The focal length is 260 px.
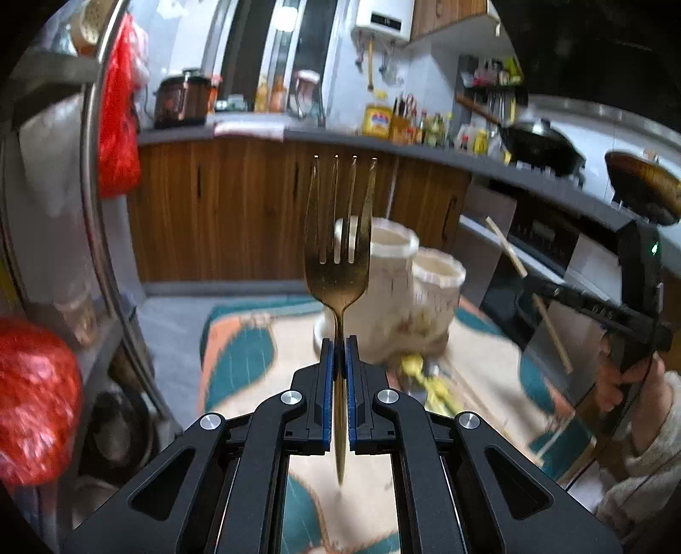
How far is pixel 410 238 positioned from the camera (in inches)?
10.32

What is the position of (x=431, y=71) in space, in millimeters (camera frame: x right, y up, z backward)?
(533, 1232, -1104)

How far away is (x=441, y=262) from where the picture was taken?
12.71 inches

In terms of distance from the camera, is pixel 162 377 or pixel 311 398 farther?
pixel 162 377

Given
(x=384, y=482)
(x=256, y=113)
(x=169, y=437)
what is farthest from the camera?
(x=256, y=113)

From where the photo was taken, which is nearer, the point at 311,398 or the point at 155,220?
the point at 311,398

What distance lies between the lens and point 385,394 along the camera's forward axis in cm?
7.9

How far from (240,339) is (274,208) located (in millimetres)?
850

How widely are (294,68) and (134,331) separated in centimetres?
170.4

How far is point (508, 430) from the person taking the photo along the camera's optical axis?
22.1 cm

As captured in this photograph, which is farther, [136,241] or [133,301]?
[136,241]

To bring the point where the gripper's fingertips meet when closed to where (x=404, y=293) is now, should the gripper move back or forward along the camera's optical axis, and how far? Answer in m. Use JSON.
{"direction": "forward", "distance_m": 0.126}

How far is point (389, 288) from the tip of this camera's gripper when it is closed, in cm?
12.3

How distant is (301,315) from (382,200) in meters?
0.928

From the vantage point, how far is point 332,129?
51.47 inches

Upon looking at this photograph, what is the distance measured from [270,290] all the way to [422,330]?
1059 mm

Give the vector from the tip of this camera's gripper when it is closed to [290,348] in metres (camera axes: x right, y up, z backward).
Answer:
(-0.061, -0.046, -0.178)

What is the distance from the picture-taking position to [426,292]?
275 mm

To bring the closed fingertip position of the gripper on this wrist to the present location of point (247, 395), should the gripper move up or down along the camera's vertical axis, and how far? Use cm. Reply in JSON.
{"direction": "down", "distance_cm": 8.1}

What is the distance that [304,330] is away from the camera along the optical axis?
1.113ft

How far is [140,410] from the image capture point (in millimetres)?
485

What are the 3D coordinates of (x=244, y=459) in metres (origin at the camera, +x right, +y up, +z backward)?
(-0.024, -0.043, -0.050)

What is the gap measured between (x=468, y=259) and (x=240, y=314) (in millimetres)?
631

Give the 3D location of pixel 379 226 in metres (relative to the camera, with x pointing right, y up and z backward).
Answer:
(0.043, 0.061, -0.283)

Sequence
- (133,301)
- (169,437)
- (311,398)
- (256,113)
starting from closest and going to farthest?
1. (311,398)
2. (169,437)
3. (133,301)
4. (256,113)

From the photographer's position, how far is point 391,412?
0.071 metres

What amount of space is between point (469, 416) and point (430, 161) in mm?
951
